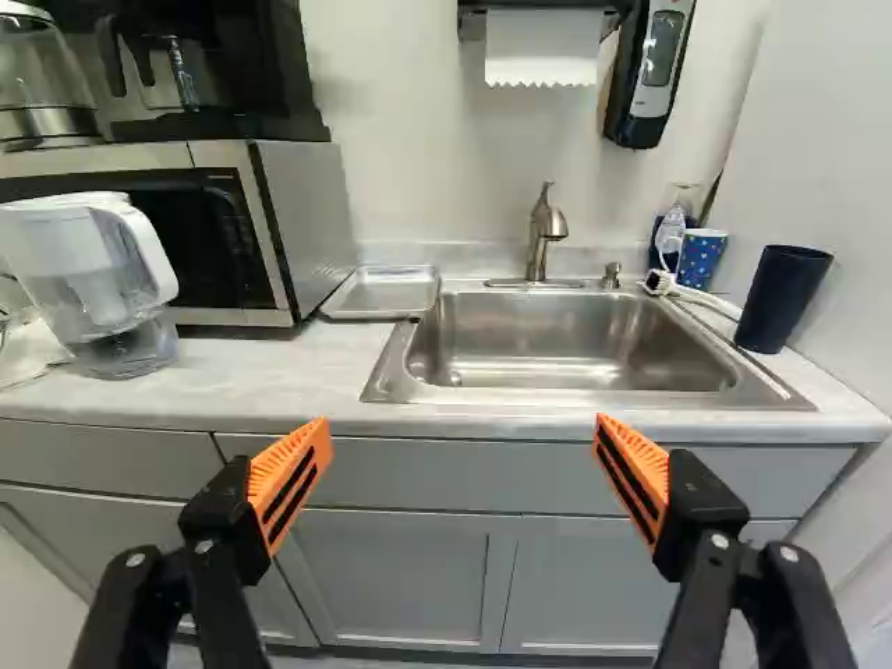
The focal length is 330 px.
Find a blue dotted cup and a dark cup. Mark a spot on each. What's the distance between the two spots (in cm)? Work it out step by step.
Blue dotted cup: at (704, 244), depth ≈ 73.9 cm
Dark cup: at (790, 272), depth ≈ 49.6 cm
Difference across the image ≈ 12.4 cm
Depth difference = 73.9 − 49.6 = 24.3 cm
Distance = √(difference across the image² + depth difference²) = √(12.4² + 24.3²) = 27.3 cm
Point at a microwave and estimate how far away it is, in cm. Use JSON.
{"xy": [248, 216], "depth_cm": 51.3}
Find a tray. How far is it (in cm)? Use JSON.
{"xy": [388, 291], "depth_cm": 82.7}
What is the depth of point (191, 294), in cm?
58.1
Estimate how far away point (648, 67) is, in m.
0.658
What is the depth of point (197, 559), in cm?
9.9
